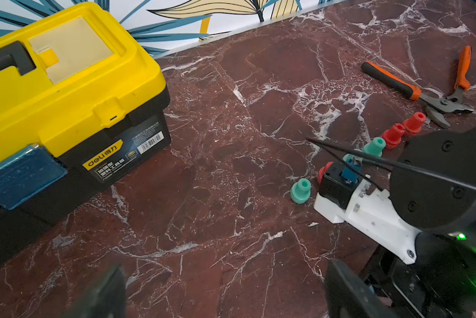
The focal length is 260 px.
Question: Looking down the gripper's axis, how far ahead of the tips is the toolbox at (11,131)? Report lengths in m.
Answer: 0.151 meters.

Question: Could you work out how far sideways the hand has to go to line up with the toolbox? Report lengths in m.
Answer: 0.202 meters to the left.

